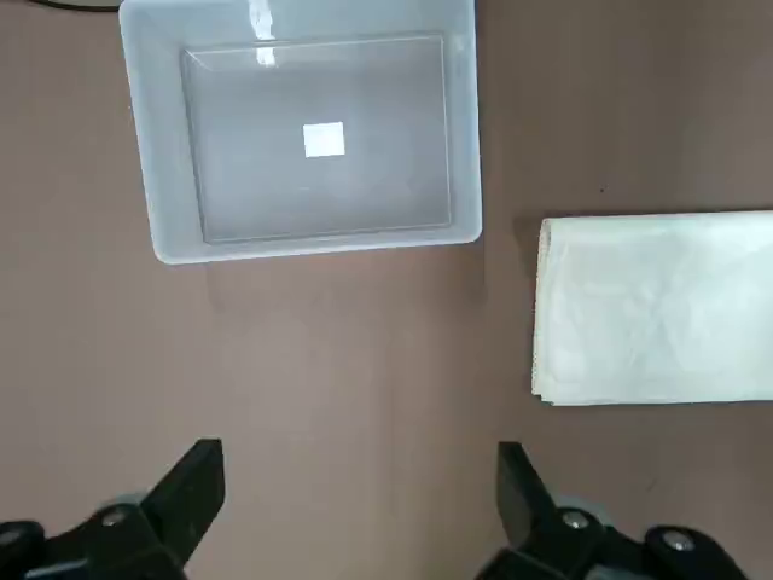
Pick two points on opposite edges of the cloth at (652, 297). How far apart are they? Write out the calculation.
Physical size ≈ 23.4 cm
Opposite edges: (651, 215), (654, 403)
Size in the image = √((654 − 651)² + (403 − 215)²) = 188 px
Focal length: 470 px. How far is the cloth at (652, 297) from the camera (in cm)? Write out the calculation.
Depth = focal length × physical size ÷ size in the image = 470 × 23.4 ÷ 188 = 58.5 cm
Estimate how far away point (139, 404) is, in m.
0.582
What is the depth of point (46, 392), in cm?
57.7
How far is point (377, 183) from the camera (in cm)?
55.0
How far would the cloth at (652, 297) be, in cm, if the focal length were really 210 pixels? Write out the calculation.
Depth = focal length × physical size ÷ size in the image = 210 × 23.4 ÷ 188 = 26.1 cm
